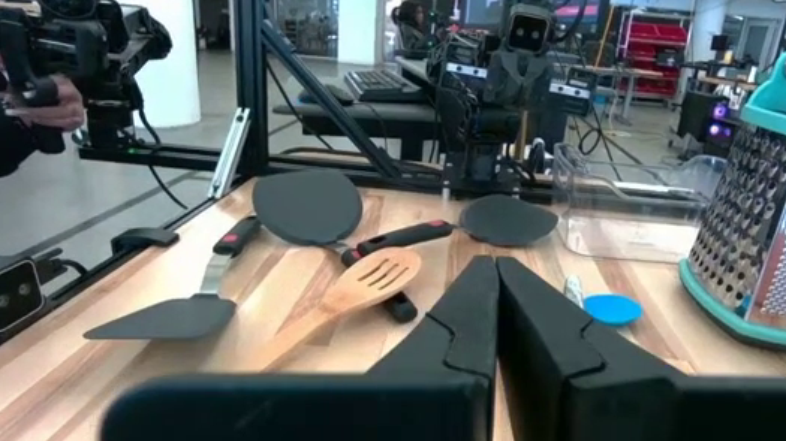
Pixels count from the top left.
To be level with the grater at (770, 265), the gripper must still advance 10.8 inches.
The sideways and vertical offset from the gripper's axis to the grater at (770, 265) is 10.4 inches to the right and 5.9 inches down.
